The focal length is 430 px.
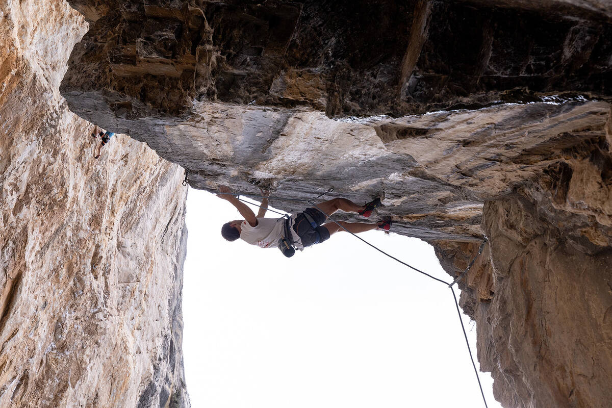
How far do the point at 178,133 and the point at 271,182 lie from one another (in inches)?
47.6

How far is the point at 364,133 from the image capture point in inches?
104

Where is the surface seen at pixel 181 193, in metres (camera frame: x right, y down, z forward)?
(-2.68, -0.24, 9.30)

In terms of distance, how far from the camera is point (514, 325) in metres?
2.78

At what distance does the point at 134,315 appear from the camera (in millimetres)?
7430

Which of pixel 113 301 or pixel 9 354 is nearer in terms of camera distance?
pixel 9 354

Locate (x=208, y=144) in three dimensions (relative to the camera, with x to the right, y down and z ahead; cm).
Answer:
(-72, -44, 318)

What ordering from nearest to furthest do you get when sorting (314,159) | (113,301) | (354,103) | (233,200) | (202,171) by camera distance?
(354,103), (314,159), (202,171), (233,200), (113,301)

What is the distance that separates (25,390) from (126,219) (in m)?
2.77

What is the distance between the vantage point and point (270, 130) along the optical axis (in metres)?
2.77

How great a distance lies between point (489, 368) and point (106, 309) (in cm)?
531

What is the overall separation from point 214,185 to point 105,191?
243 centimetres

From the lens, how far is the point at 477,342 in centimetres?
552

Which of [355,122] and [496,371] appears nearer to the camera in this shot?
[355,122]

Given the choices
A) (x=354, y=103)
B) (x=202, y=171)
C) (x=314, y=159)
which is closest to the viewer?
(x=354, y=103)

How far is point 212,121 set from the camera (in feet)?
8.88

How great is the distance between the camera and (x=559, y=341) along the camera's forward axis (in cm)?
244

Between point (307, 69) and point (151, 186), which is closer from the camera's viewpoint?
point (307, 69)

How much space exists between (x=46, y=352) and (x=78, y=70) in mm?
4012

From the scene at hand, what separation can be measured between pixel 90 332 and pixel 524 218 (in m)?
5.76

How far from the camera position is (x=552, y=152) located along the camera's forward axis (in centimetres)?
214

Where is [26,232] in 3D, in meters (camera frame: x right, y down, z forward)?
(-2.88, 0.29, 4.44)

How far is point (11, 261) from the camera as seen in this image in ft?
14.0
